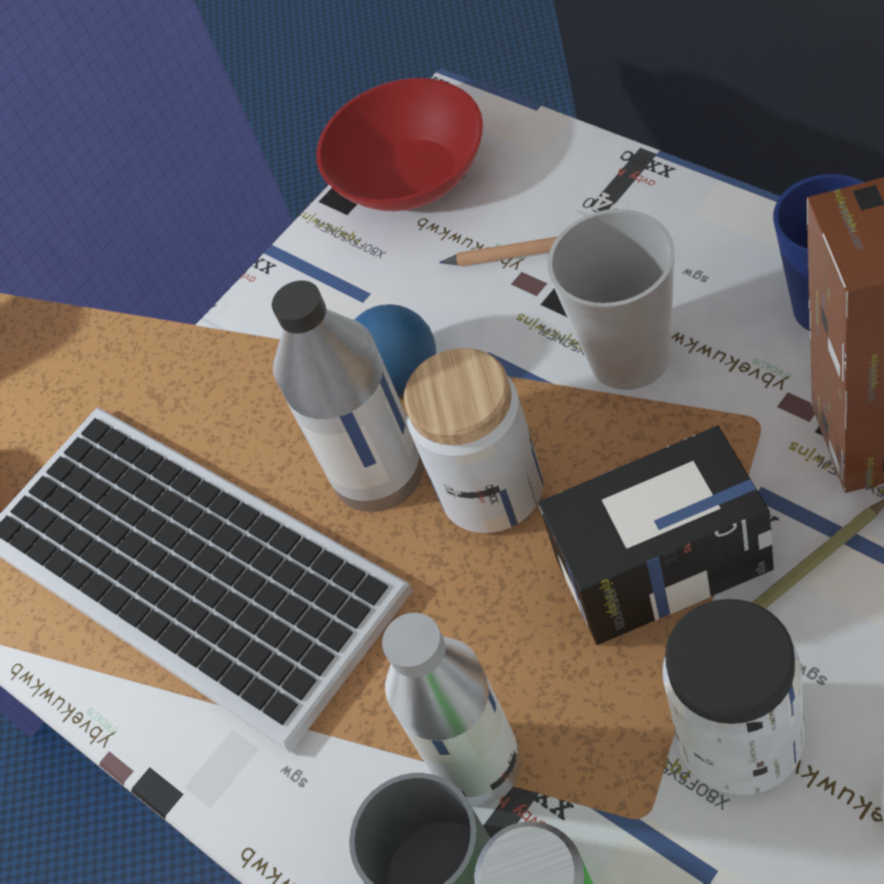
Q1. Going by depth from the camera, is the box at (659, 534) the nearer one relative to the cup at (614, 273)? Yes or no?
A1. yes

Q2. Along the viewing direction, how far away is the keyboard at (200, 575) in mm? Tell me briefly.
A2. Its depth is about 959mm.

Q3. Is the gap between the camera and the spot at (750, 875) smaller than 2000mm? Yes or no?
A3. yes

